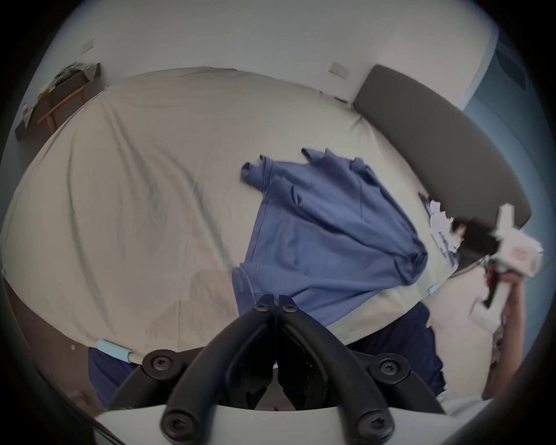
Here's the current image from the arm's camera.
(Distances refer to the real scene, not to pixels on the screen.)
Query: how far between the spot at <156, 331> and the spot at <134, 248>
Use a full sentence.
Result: Measured in 3D, the distance from the spot at <156, 331> to the spot at <134, 248> is 11.8 centimetres.
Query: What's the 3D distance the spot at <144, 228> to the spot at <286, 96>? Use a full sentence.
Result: The actual distance between the spot at <144, 228> and the spot at <286, 96> is close to 90.3 centimetres.
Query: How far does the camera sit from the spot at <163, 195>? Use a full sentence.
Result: The estimated depth of the spot at <163, 195> from the camera is 22.9 centimetres.
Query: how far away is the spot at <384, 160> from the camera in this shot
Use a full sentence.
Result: The distance between the lens and the spot at <384, 160> is 65.4 centimetres.
